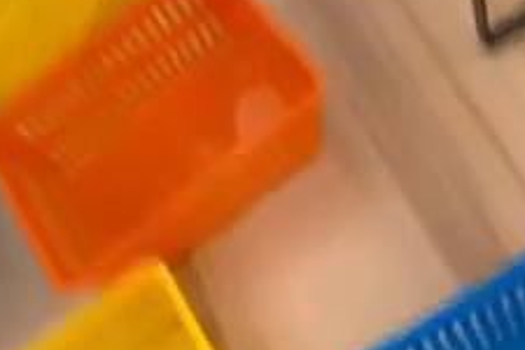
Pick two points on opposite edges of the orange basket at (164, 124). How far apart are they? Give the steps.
True size: about 11.7 cm
Edge pixels: (78, 47), (225, 225)
Size in the image = sqrt((225 - 78)^2 + (225 - 47)^2) = 231 px
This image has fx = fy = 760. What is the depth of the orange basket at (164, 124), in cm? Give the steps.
Depth = focal length * true size / size in the image = 760 * 11.7 / 231 = 38.5 cm
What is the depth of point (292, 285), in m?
0.372
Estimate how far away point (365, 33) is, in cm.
40.1
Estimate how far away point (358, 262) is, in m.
0.366
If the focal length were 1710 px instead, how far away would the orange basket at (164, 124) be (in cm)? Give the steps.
Depth = focal length * true size / size in the image = 1710 * 11.7 / 231 = 86.6 cm
